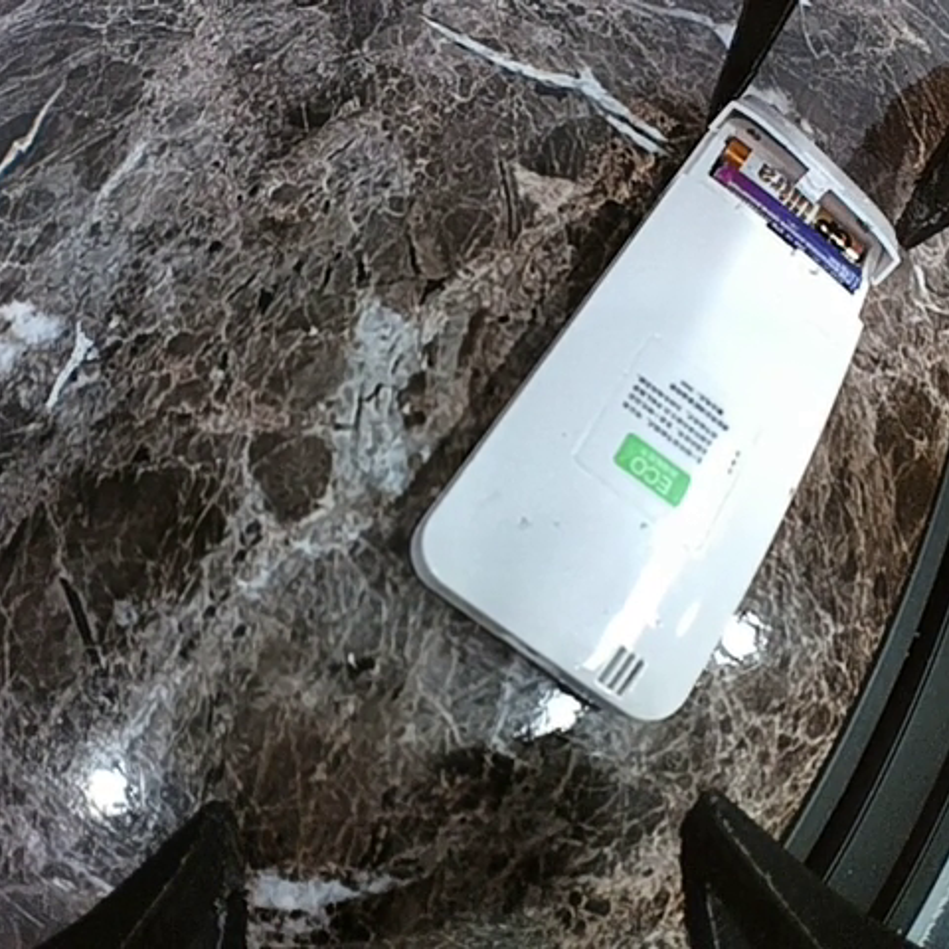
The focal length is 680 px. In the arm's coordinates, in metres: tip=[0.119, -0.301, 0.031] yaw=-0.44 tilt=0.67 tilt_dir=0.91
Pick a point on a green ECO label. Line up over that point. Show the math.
Green ECO label: at (639, 459)
Going straight down, the gripper lands at: (444, 803)
Offset right in the picture ≈ 0.032 m
Offset up in the picture ≈ 0.061 m
Picture right, in the arm's axes = (cos(yaw), sin(yaw)) = (cos(-0.44), sin(-0.44)) = (0.905, -0.426)
Picture up, in the arm's axes = (-sin(yaw), cos(yaw)) = (0.426, 0.905)
Move = offset right * picture right + offset up * picture up = 0.032 * (0.905, -0.426) + 0.061 * (0.426, 0.905) = (0.055, 0.042) m
Goal = tip + move = (0.119, -0.301) + (0.055, 0.042) = (0.174, -0.259) m
Distance to move = sqrt(0.055^2 + 0.042^2) = 0.069 m
Lined up already (within 0.02 m)? 0.069 >= 0.02, so no
